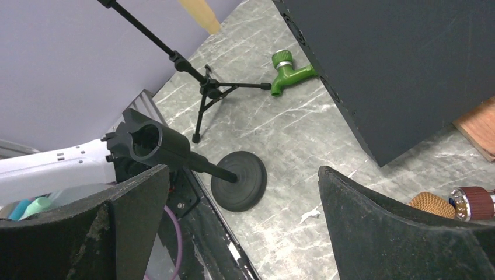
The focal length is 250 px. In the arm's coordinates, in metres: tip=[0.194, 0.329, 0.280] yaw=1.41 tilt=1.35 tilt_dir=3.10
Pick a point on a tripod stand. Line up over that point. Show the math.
Tripod stand: at (210, 91)
Where the gripper would land: (336, 223)
Error right in the picture ≈ -0.191 m
Error up in the picture ≈ 0.248 m
Picture right, in the arm's axes = (cos(yaw), sin(yaw)) = (cos(1.41), sin(1.41)) = (0.160, 0.987)
Picture up, in the arm's axes = (-sin(yaw), cos(yaw)) = (-0.987, 0.160)
Move = error right × picture right + error up × picture up = -0.191 × (0.160, 0.987) + 0.248 × (-0.987, 0.160) = (-0.275, -0.149) m
Goal = tip + move = (0.194, 0.329) + (-0.275, -0.149) = (-0.081, 0.180) m
Distance to move = √((-0.275)² + (-0.149)²) = 0.313 m
Lined up already (within 0.02 m)? 0.313 ≥ 0.02, so no
